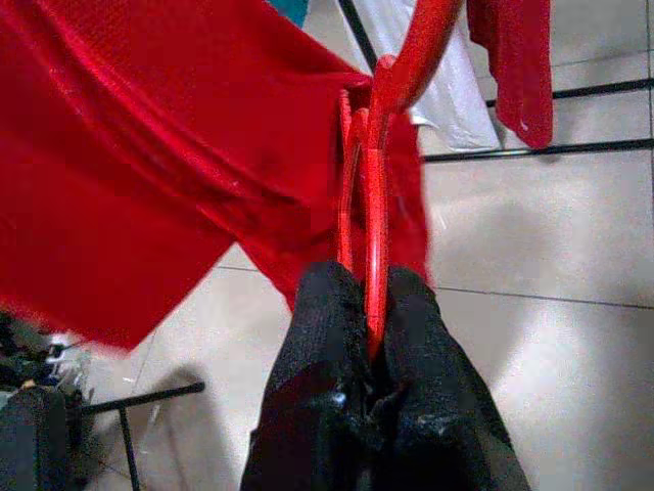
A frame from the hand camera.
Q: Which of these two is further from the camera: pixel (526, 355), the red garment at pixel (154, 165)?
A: Pixel (526, 355).
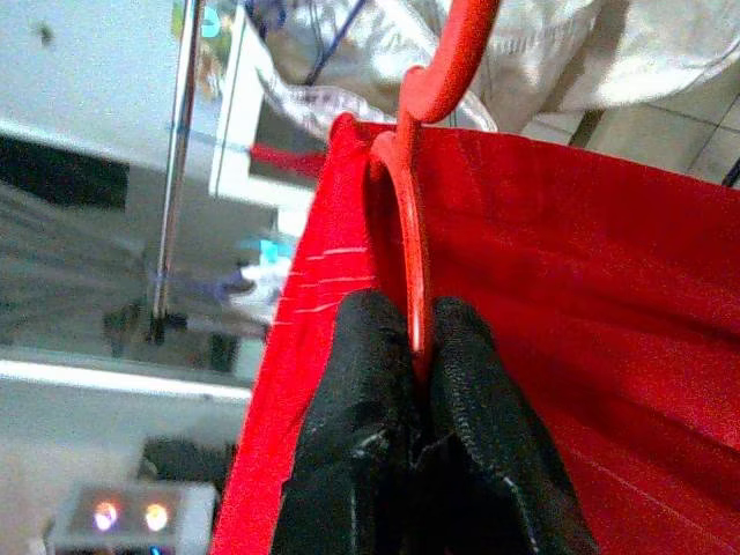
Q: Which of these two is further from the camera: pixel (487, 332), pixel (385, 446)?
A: Pixel (487, 332).
